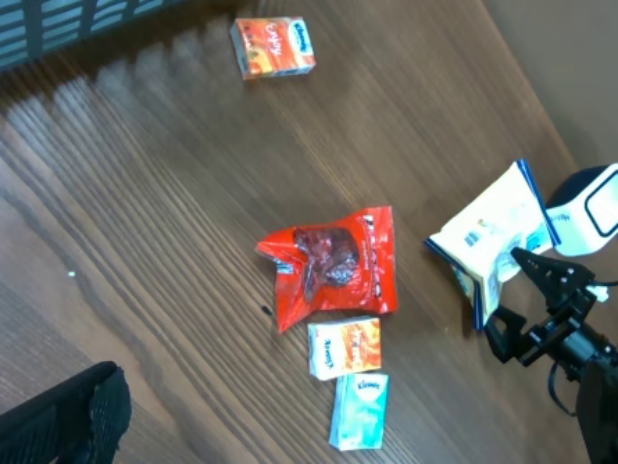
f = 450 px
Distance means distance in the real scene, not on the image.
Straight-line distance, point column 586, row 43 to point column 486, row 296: 37.9 centimeters.
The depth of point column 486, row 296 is 51.2 centimeters.
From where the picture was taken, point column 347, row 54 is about 50.9 centimeters away.
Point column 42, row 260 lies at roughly 37.0 centimeters from the camera.
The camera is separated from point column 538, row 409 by 59.4 centimeters.
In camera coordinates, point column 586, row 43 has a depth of 57.4 centimeters.
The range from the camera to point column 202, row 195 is 42.6 centimeters.
